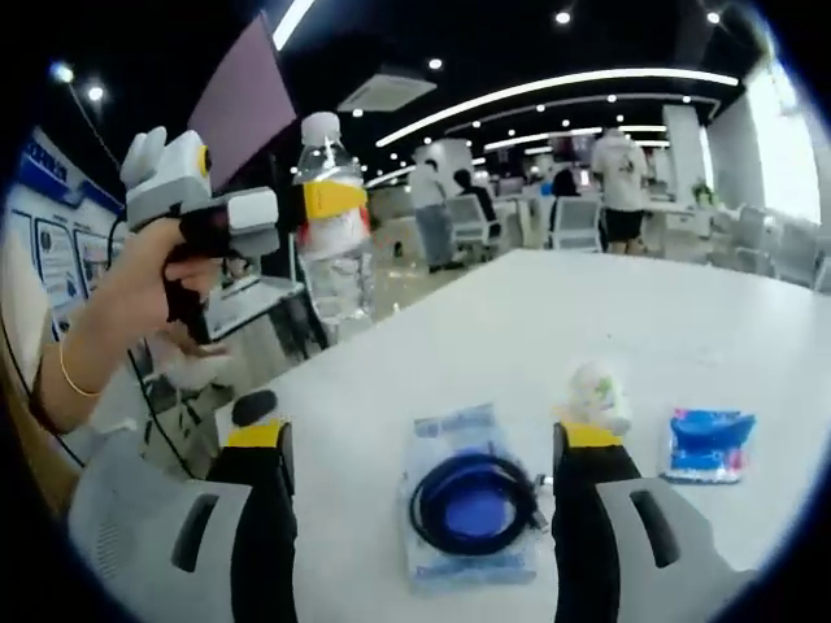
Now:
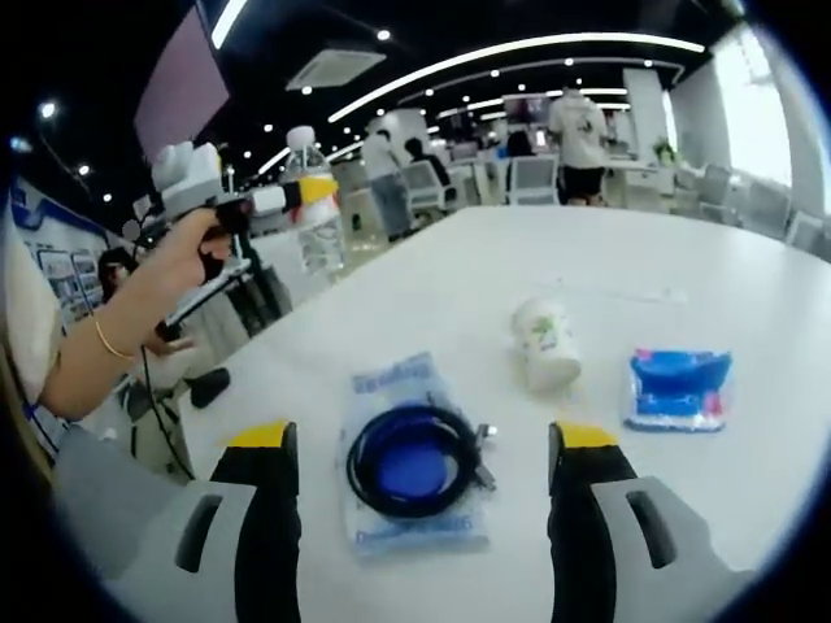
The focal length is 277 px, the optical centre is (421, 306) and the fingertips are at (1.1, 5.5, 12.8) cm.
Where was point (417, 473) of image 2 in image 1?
[479, 516]
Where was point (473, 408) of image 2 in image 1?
[531, 458]
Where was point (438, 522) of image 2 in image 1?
[494, 559]
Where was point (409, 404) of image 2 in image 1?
[472, 452]
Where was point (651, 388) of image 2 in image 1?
[684, 445]
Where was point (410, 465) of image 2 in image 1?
[473, 509]
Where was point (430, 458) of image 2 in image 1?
[491, 503]
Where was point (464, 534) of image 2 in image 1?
[516, 570]
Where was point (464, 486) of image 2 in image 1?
[520, 528]
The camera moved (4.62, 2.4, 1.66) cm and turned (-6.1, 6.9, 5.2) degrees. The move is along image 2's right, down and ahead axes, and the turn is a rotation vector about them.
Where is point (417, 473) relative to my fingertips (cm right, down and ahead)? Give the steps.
Match in image 1: (479, 516)
Lens distortion: too large to triangulate
Depth by eye: about 19.9 cm
Right of the camera: about -0.3 cm
Down from the camera: about 13.8 cm
From the fingertips = (right, down, depth) - fingertips = (-0.3, 13.8, 19.9) - (1.1, 5.5, 12.8) = (-1.4, 8.3, 7.1) cm
Between the fingers? no
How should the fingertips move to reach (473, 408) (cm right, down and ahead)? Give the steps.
Match in image 1: (531, 458)
Lens distortion: too large to triangulate
Depth by eye: about 26.1 cm
Right of the camera: about 5.2 cm
Down from the camera: about 10.2 cm
From the fingertips = (right, down, depth) - fingertips = (5.2, 10.2, 26.1) - (1.1, 5.5, 12.8) = (4.1, 4.7, 13.3) cm
Between the fingers? no
